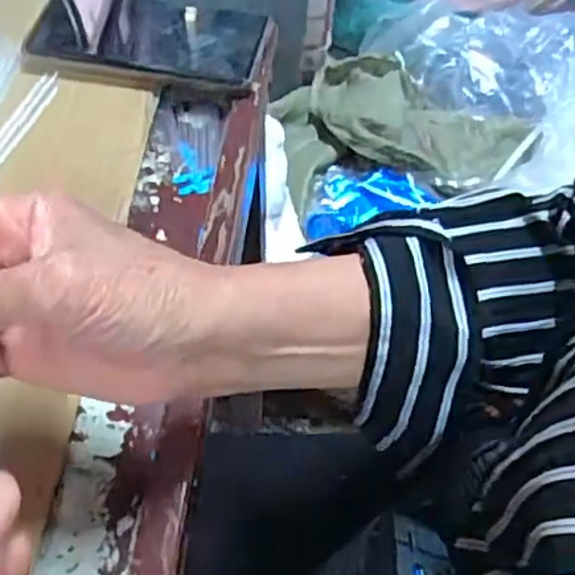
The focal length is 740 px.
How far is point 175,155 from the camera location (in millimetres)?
477

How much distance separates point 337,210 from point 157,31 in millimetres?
572

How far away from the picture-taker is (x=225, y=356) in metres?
0.297

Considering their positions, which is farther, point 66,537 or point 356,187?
point 356,187

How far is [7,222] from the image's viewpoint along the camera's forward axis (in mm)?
283

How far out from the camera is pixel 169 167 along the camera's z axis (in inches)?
18.54

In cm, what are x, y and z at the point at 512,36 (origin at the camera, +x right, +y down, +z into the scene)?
(39.3, -44.4, 131.1)

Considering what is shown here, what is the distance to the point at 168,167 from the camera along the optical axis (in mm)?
471

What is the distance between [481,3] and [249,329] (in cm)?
135.0

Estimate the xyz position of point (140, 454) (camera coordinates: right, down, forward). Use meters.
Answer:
(-0.073, 0.081, 0.364)

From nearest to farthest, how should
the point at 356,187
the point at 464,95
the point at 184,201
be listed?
the point at 184,201, the point at 356,187, the point at 464,95

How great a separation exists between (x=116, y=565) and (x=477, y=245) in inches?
8.82

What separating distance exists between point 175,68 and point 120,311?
0.915 feet

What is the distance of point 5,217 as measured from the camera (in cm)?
28.3

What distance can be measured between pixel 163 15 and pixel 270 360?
30.9 centimetres

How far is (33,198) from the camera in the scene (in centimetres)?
28.8

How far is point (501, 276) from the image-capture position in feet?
1.167

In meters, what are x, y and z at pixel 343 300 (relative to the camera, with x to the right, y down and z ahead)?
(0.023, 0.005, 0.321)

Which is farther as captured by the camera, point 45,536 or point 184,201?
point 184,201

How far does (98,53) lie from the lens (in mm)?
496

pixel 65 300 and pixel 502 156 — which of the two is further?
pixel 502 156

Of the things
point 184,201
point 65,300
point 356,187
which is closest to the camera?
point 65,300

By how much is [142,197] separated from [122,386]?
195 millimetres
